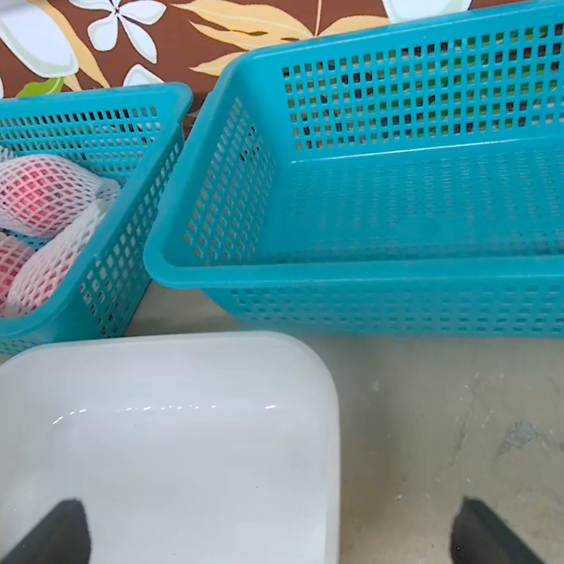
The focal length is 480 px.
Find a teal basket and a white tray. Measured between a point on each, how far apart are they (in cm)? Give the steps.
Teal basket: at (553, 167), depth ≈ 40.1 cm
White tray: at (177, 429), depth ≈ 33.4 cm
Gap across the image ≈ 35.0 cm
Depth gap = 40.1 - 33.4 = 6.7 cm
Total distance = √(gap across the image² + depth gap²) = √(35.0² + 6.7²) = 35.6 cm
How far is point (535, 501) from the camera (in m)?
0.258
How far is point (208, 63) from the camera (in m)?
0.486
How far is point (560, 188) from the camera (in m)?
0.385
